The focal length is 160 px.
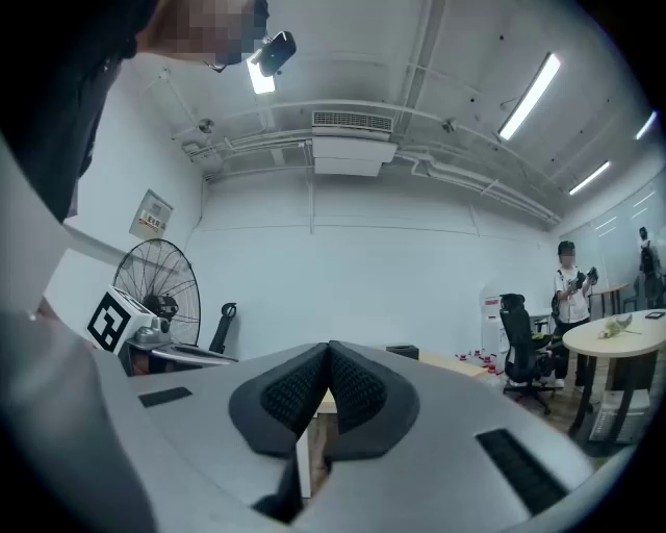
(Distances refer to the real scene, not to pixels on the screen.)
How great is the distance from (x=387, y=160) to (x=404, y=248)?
3.629ft

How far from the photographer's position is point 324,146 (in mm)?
1539

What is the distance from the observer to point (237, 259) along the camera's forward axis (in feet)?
5.854

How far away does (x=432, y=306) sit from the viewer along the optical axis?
1637mm

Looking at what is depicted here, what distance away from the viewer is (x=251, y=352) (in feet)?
4.926

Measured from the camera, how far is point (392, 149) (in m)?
1.515

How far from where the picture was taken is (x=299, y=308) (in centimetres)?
163.8

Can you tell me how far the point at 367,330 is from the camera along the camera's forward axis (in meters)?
1.576

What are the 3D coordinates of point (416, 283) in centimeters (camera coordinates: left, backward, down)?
(-99.7, -171.3, 22.6)

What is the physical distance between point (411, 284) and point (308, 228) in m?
1.400

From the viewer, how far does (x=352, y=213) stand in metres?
1.951

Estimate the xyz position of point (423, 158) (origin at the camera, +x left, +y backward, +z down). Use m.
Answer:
(-1.123, -1.569, -1.304)

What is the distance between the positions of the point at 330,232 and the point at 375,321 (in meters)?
1.138

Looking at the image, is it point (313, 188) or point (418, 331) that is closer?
point (418, 331)

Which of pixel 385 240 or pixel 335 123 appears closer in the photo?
pixel 335 123

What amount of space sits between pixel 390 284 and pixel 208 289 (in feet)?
7.279

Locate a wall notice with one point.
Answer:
[154, 217]

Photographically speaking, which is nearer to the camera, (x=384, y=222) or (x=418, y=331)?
(x=418, y=331)
